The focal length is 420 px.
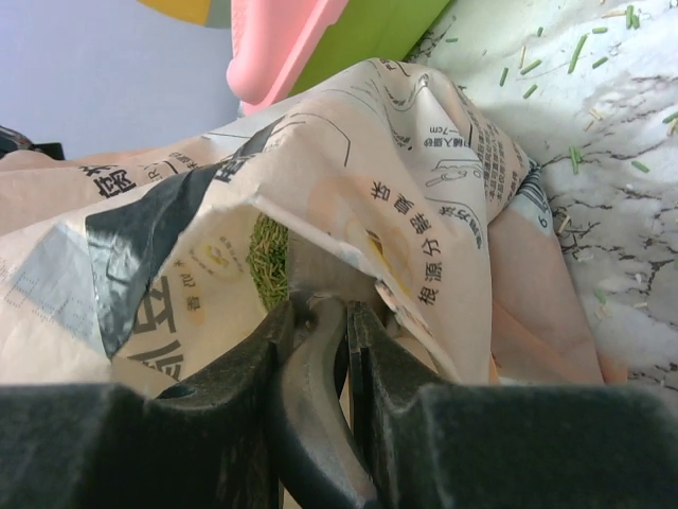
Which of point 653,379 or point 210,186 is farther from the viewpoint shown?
point 653,379

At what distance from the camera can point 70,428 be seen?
0.031 meters

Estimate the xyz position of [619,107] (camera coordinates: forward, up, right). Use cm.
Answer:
(16.5, 6.0, 11.2)

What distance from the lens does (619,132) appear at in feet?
0.538

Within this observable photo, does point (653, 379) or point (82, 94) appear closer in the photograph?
point (653, 379)

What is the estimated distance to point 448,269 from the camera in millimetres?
116

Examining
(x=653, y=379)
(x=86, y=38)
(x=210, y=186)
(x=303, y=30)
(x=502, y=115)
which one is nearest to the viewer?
(x=210, y=186)

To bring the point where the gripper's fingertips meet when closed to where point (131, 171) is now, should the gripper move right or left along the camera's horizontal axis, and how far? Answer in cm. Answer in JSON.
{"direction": "left", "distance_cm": 6.7}

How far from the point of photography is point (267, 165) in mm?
92

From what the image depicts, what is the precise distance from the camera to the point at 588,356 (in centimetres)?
15.9

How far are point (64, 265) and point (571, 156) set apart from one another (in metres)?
0.190

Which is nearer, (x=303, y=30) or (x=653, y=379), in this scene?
(x=653, y=379)

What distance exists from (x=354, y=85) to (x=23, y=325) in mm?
118

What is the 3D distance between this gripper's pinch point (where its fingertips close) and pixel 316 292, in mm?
6

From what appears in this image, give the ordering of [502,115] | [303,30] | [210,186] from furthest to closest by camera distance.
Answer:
[303,30]
[502,115]
[210,186]

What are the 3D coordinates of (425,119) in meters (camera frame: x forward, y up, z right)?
(0.148, 0.049, 0.030)

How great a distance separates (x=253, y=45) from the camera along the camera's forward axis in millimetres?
258

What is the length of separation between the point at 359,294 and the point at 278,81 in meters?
0.181

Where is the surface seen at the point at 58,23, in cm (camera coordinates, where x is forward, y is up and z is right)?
(59.9, 33.8, -41.0)

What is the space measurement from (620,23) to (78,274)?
0.214 m

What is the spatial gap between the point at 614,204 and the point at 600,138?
0.029m

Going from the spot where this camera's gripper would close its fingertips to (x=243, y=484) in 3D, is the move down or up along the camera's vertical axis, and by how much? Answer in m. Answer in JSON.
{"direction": "down", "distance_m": 0.017}

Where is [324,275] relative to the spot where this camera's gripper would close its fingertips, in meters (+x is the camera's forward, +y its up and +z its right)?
(0.003, 0.011, 0.001)

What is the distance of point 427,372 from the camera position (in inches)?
3.32

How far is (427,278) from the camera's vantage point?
0.113 meters

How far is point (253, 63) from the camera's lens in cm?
27.0

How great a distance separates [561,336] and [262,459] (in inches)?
5.05
